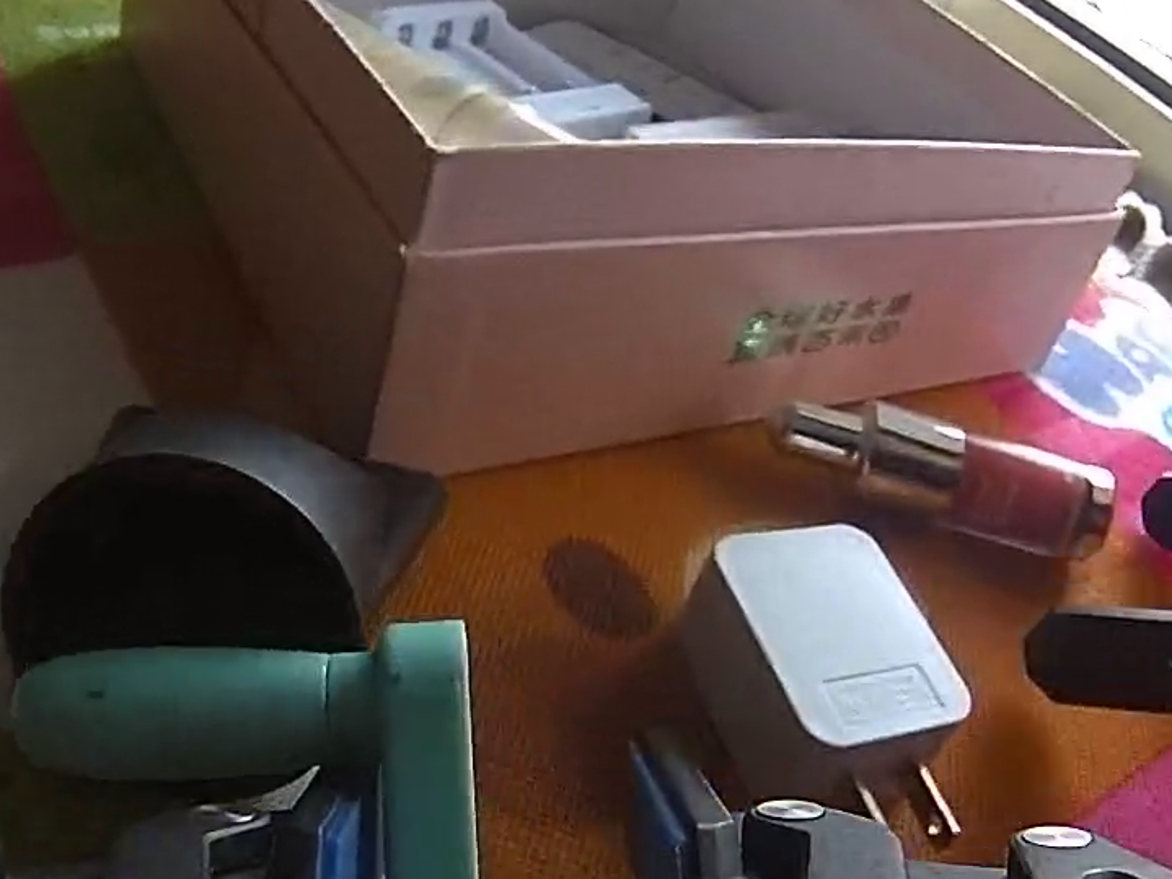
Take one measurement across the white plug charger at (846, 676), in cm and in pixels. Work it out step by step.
Actual size: about 4.6 cm
Opposite edges: (688, 659), (967, 689)
Apparent size = sqrt((967 - 688)^2 + (689 - 659)^2) = 281 px
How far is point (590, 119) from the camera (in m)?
0.311
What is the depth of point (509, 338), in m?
0.202
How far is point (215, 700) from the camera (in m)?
0.128
